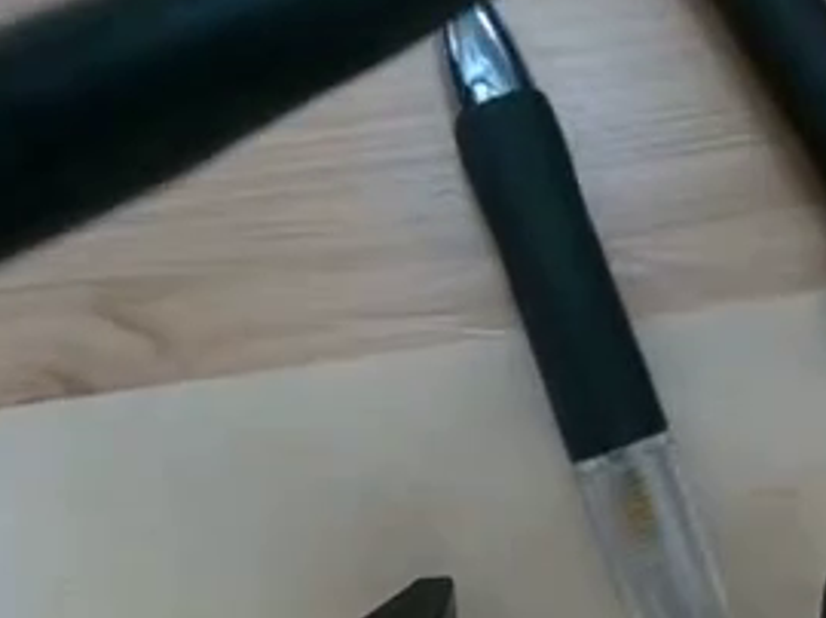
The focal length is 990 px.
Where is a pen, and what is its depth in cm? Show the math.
Pixel: (653, 543)
Edge pixels: (593, 524), (688, 490)
Size in pixels = √((688 - 593)² + (524 - 490)²) = 101 px
Actual size ≈ 1.2 cm
Distance from the camera = focal length · actual size / size in pixels = 990 · 1.2 / 101 = 11.8 cm
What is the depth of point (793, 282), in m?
0.116
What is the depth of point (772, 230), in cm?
11.6
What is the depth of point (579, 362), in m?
0.111
